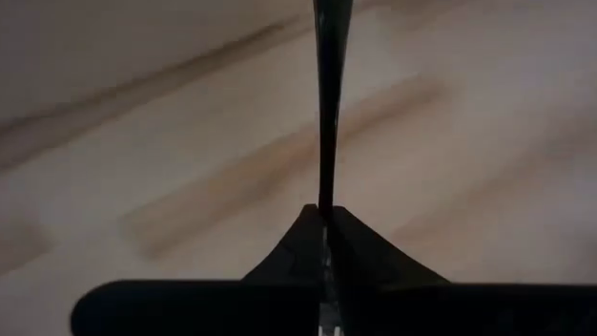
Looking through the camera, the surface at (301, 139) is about 17.1 cm away.
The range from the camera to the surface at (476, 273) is 23.4 cm.
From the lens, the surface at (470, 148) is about 20.4 cm away.
